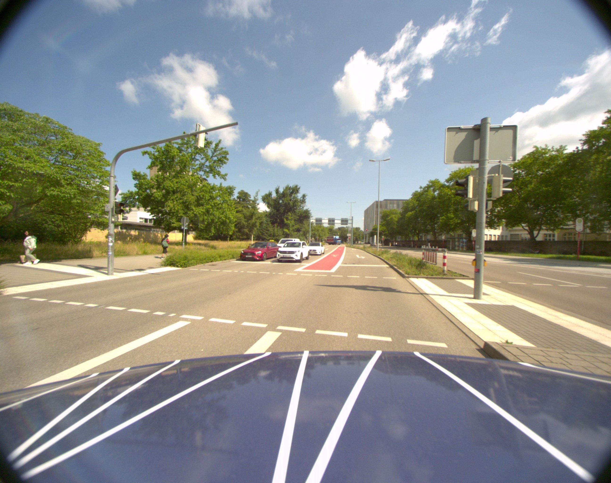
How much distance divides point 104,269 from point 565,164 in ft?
179

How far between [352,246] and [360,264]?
37.3 meters

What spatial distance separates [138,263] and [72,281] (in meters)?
4.83

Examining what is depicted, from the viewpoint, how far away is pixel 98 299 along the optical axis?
6183mm

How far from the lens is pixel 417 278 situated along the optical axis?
8973 millimetres

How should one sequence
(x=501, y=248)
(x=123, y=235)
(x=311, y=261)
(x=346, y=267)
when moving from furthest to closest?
(x=501, y=248) > (x=123, y=235) > (x=311, y=261) > (x=346, y=267)

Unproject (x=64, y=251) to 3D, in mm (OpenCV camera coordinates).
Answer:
(-16070, 515, 14258)

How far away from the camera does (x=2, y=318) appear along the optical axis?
469 centimetres

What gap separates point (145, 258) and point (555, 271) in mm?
26802

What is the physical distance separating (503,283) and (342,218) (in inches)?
1852

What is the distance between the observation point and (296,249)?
1536 cm

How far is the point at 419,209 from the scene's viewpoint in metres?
53.4

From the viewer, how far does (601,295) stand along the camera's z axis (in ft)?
21.5

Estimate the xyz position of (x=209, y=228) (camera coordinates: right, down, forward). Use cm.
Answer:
(-1101, -176, 2439)

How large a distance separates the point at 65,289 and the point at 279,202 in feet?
200

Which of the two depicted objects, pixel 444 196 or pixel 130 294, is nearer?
pixel 130 294

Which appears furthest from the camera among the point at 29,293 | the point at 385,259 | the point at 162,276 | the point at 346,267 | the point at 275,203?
the point at 275,203

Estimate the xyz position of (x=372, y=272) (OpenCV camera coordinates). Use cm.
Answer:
(352, 154, 1143)

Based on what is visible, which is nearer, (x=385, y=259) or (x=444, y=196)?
(x=385, y=259)

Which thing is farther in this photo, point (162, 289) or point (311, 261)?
point (311, 261)

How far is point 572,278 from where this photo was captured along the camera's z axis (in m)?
9.66

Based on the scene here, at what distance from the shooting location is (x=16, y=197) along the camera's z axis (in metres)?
8.97

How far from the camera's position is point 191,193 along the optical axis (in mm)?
22593
